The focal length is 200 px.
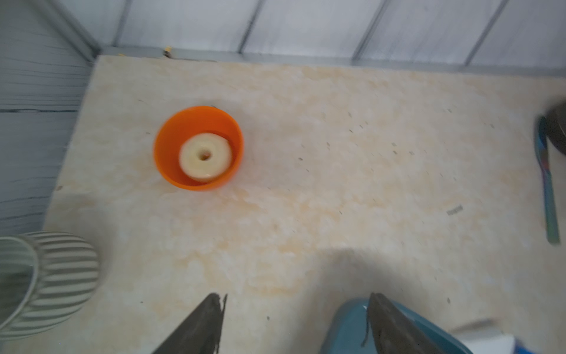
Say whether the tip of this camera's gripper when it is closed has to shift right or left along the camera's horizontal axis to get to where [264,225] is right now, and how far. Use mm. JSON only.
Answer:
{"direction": "left", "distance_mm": 34}

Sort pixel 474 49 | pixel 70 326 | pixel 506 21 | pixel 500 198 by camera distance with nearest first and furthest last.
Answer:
pixel 70 326 < pixel 500 198 < pixel 506 21 < pixel 474 49

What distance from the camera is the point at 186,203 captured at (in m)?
0.274

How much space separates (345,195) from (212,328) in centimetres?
24.7

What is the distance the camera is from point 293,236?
0.273 m

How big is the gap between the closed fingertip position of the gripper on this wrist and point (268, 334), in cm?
18.4

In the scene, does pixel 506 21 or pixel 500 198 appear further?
pixel 506 21

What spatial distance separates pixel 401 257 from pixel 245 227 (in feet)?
0.723

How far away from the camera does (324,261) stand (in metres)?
0.267

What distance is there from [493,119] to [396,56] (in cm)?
20.4

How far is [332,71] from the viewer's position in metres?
0.362

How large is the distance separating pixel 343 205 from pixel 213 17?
12.81 inches

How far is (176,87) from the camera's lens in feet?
1.074

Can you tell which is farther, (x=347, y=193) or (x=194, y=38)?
(x=194, y=38)

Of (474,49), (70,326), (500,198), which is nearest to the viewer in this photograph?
(70,326)

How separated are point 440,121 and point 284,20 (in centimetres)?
30.6

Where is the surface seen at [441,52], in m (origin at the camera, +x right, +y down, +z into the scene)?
(0.291, -0.243, 0.380)

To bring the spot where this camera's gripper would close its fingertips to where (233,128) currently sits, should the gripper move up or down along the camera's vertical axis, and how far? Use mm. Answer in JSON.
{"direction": "up", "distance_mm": 123}

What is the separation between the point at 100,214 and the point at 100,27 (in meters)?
0.268

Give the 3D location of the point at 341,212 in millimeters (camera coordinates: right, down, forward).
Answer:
(76, 34, 288)

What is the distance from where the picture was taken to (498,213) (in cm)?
30.6

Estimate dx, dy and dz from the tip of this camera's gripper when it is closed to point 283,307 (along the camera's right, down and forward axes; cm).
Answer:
(-0.8, 8.9, 15.2)

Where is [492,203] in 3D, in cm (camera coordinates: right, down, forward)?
(31.8, 2.3, 30.9)

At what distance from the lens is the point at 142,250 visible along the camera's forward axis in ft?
0.832

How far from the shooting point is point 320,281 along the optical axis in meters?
0.259

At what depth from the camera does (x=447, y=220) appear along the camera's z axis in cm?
29.6

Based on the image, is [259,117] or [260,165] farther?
[259,117]
